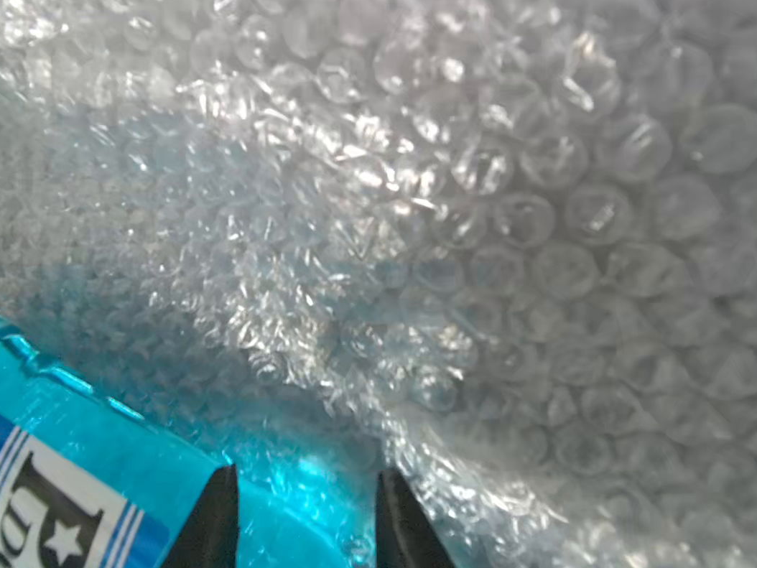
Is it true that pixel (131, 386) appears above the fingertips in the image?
Yes.
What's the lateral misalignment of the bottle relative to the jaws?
My estimate is 65 millimetres left.
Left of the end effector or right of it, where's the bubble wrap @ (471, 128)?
Easy: right.
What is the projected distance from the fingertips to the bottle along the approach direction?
About 7 millimetres.
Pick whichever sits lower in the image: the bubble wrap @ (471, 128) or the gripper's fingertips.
The gripper's fingertips are lower in the image.
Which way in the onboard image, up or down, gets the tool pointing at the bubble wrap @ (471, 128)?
Up, as the camera sees it.
